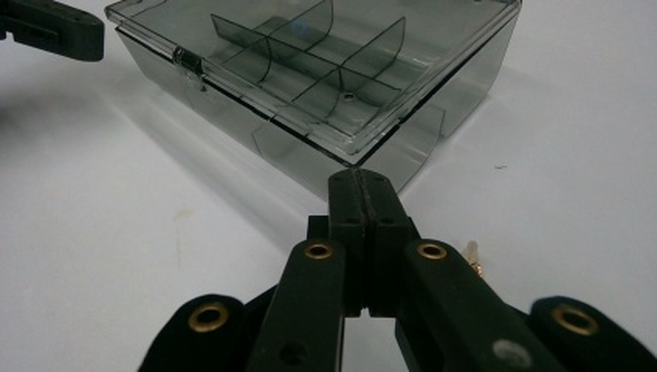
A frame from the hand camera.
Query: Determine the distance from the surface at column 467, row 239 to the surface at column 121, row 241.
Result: 6.1 inches
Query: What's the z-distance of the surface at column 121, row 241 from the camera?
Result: I'd estimate 6.2 inches.
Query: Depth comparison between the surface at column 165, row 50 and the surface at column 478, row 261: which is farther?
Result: I'd go with the surface at column 165, row 50.
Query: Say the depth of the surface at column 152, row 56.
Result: It's about 7.0 inches away.
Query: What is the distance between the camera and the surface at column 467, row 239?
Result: Roughly 5.4 inches from the viewpoint.
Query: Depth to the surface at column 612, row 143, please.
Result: Approximately 6.3 inches.
